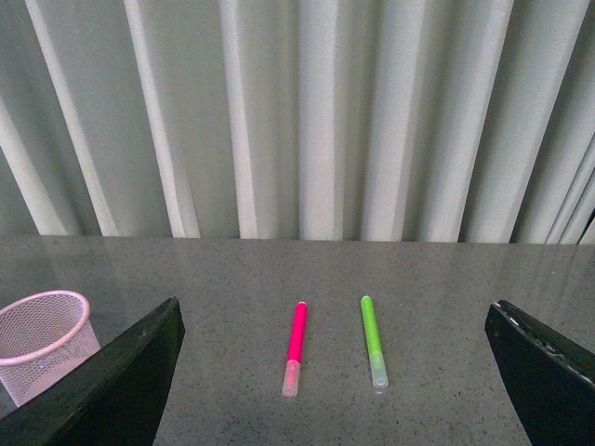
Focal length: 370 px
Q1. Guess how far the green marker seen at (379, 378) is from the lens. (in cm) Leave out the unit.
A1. 38.8

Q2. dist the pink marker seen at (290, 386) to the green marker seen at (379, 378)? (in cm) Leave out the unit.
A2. 9.4

